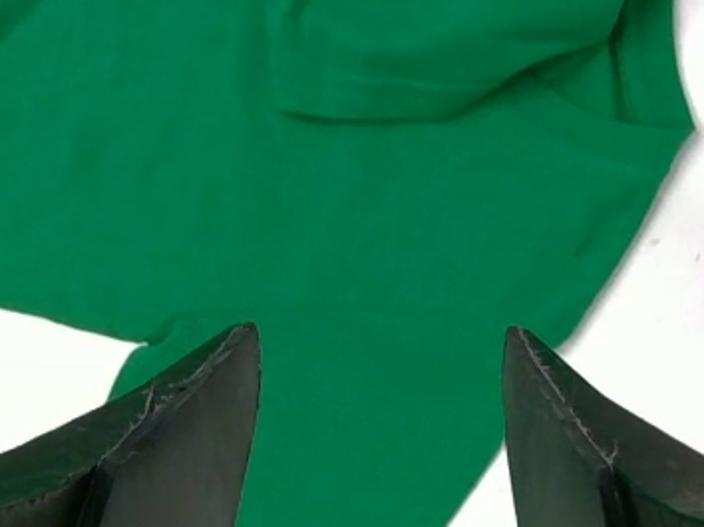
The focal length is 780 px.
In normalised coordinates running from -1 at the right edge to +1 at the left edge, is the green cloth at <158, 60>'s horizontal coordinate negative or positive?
positive

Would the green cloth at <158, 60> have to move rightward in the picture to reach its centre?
yes

